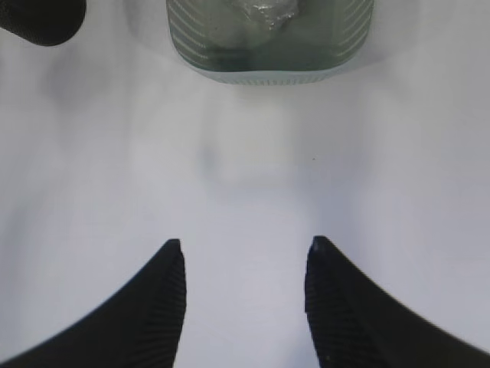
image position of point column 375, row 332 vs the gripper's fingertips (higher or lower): Lower.
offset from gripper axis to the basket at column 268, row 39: Right 0.030 meters / up 0.037 meters.
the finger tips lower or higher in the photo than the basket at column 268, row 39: Lower.
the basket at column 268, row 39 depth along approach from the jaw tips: 0.281 meters.
